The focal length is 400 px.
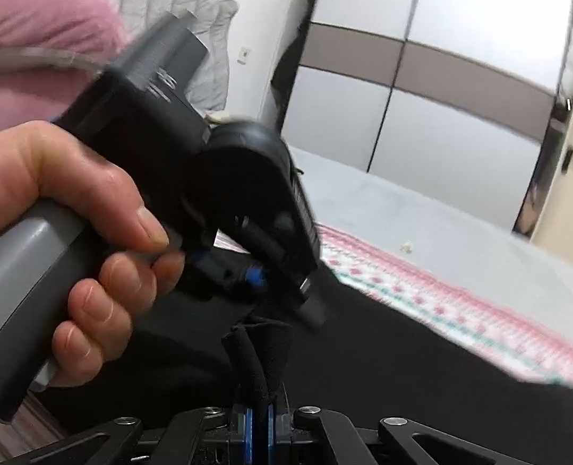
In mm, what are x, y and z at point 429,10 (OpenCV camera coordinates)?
(759, -1218, 1816)

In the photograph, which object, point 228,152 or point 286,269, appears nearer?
point 228,152

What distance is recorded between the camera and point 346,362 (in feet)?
0.898

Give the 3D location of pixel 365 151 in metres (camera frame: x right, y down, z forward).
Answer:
(0.425, -0.448, 2.116)

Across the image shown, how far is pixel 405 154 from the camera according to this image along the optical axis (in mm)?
2028

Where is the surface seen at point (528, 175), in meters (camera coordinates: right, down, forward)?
(1.227, -0.338, 1.774)

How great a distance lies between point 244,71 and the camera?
205.8 centimetres

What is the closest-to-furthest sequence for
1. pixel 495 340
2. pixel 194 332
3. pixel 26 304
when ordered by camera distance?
1. pixel 26 304
2. pixel 194 332
3. pixel 495 340

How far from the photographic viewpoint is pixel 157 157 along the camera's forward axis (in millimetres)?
158

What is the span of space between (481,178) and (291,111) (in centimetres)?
111.8

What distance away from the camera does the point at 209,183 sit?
0.572 feet

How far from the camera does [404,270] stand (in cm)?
52.5

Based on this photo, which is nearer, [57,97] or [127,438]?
[127,438]

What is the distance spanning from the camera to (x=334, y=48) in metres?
2.095

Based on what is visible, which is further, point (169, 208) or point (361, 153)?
point (361, 153)

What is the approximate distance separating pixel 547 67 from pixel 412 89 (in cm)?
76.2

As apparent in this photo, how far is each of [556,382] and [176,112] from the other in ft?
1.366

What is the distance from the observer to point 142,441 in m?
0.077

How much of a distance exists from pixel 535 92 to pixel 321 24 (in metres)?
1.215

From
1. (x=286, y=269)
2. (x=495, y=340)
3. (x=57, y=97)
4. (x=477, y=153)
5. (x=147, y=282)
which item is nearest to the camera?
(x=147, y=282)

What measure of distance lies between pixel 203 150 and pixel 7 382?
11.5 cm

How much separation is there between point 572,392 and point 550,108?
1.898 m

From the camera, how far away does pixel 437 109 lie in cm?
191.7
